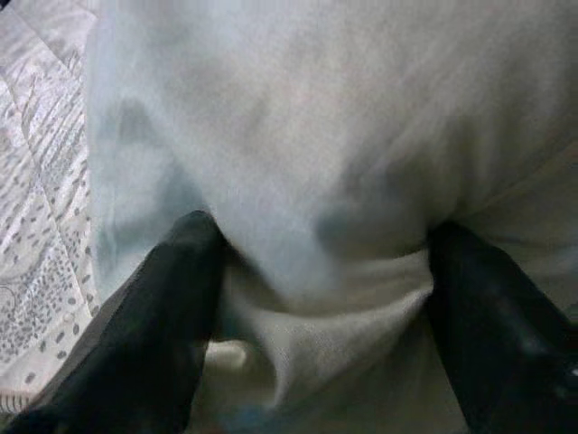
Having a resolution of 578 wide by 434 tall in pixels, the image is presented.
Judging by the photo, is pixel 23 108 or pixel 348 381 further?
pixel 23 108

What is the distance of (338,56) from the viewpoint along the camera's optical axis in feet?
0.23

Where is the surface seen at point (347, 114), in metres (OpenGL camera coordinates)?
(0.011, 0.018, -0.067)

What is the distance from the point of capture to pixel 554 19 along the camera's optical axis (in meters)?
0.06

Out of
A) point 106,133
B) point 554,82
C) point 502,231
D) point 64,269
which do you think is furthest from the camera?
point 64,269

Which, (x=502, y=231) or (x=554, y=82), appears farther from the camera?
(x=502, y=231)

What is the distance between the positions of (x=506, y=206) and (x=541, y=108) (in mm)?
26

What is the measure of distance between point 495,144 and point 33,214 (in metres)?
0.40

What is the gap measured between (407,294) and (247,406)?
0.04 m

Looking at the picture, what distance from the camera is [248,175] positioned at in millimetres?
75

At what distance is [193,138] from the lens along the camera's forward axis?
0.273 ft

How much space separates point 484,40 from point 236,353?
75mm

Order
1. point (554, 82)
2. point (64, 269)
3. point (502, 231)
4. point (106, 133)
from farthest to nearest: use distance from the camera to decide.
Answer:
point (64, 269) → point (106, 133) → point (502, 231) → point (554, 82)

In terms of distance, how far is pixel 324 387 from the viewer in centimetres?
7.1

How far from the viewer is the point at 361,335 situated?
7.1cm

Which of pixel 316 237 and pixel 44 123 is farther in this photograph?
pixel 44 123

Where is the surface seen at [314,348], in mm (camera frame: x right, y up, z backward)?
(5, -26, -70)

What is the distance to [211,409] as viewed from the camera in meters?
0.07

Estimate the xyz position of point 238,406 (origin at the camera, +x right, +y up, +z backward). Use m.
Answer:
(-0.010, -0.039, -0.073)

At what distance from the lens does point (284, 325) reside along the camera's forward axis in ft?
0.24

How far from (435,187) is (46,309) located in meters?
0.30

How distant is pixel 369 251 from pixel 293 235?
0.02 meters

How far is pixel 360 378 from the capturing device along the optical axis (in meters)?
0.08
